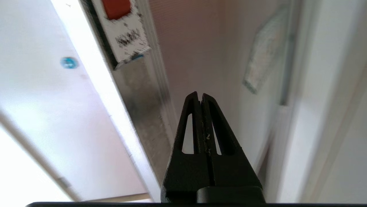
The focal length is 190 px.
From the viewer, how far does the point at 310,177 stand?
0.671m

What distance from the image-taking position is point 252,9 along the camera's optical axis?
1.981 ft

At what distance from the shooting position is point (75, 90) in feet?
2.760

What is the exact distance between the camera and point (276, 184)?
958mm

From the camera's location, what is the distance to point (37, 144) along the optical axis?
1005mm

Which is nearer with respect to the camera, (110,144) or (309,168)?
(309,168)

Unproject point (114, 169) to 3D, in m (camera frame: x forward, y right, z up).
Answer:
(1.155, -0.422, -0.413)

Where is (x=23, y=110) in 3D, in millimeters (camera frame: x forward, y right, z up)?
(883, -759, -34)

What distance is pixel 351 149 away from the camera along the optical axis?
0.498m

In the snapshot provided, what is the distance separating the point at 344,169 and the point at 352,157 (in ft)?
0.177

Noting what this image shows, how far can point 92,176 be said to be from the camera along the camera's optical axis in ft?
3.865

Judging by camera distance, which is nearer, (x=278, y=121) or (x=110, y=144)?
(x=278, y=121)

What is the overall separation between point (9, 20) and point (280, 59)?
98.4cm

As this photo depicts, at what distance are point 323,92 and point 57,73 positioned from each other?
0.982m

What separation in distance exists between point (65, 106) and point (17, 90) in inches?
7.81

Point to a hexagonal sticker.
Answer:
(265,51)

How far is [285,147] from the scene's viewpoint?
0.799 metres

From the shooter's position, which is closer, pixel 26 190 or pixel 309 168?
pixel 309 168
